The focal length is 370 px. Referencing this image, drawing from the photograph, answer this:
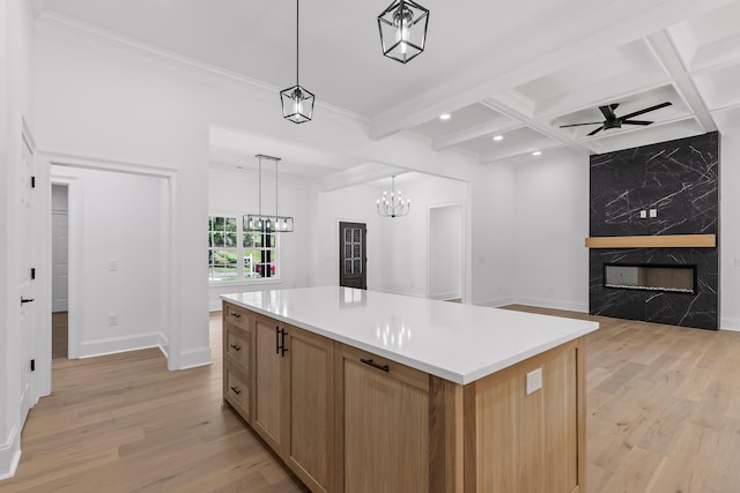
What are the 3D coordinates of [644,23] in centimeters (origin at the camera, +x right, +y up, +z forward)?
(195, 159, 262)

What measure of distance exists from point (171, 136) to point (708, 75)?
557 centimetres

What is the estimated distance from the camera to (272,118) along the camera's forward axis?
4137 millimetres

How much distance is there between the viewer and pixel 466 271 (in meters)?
6.91

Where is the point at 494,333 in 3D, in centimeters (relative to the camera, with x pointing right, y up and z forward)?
(51, -36, 151)

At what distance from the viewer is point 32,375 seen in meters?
2.81

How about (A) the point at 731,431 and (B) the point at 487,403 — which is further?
(A) the point at 731,431

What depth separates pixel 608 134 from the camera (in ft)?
17.0

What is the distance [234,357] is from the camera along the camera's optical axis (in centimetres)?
256

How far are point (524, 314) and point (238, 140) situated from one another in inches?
188

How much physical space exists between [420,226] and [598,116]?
4314mm

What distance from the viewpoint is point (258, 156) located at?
20.2ft

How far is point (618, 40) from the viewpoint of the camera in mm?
2762

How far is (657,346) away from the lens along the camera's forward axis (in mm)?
4367

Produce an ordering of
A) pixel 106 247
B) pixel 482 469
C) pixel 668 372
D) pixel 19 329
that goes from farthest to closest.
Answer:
pixel 106 247
pixel 668 372
pixel 19 329
pixel 482 469

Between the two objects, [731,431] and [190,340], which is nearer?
[731,431]

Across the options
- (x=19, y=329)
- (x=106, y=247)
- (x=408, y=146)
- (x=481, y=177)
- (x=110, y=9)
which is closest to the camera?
(x=19, y=329)

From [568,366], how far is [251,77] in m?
3.84

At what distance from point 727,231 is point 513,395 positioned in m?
6.18

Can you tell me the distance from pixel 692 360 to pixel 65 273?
390 inches

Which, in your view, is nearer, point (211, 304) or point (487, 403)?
point (487, 403)

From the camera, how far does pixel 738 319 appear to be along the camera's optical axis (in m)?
5.21

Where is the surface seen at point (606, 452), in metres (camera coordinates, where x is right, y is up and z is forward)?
(1.37, -1.19, 2.14)
